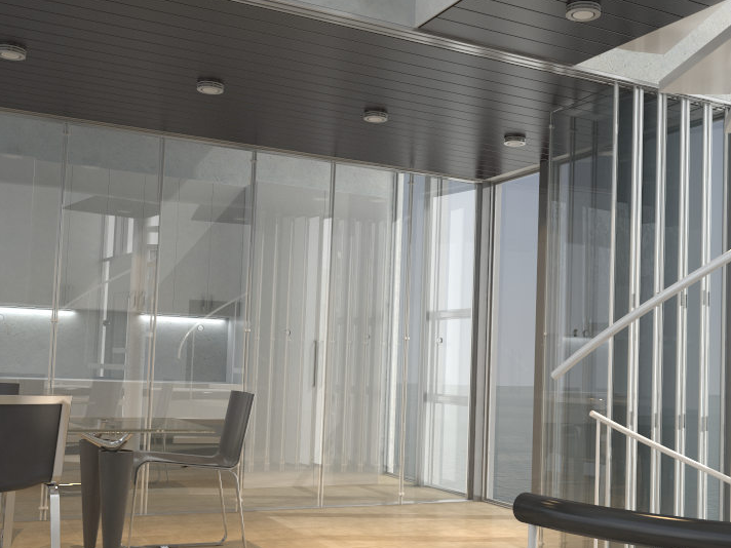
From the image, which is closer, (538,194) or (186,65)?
(186,65)

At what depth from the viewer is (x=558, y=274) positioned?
17.4ft

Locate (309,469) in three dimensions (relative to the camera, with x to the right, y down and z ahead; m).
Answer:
(-0.43, 1.49, 6.90)

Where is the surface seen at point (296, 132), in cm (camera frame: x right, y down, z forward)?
(-48, -98, 640)

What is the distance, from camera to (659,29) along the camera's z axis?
4313 millimetres

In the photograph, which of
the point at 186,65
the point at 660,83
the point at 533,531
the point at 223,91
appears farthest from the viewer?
the point at 223,91

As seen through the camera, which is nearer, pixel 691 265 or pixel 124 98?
pixel 691 265

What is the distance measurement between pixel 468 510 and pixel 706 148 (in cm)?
334

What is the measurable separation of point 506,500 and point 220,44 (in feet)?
14.2

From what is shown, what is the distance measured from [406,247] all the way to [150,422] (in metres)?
2.90

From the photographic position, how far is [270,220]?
22.6 feet

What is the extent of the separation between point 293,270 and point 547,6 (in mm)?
3433

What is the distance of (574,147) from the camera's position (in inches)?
207

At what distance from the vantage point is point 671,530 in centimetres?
253

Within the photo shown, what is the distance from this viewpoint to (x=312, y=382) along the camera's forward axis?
22.8 ft

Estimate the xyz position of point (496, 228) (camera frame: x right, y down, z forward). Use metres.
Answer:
(1.11, -0.39, 7.69)

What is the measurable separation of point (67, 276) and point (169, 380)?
1001mm

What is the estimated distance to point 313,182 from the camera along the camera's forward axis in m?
7.09

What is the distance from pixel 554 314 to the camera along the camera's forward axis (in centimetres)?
531

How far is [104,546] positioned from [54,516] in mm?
562

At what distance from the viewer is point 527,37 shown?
438 centimetres

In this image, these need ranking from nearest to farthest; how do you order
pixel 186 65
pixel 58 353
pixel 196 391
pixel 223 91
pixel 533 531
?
pixel 533 531
pixel 186 65
pixel 223 91
pixel 58 353
pixel 196 391
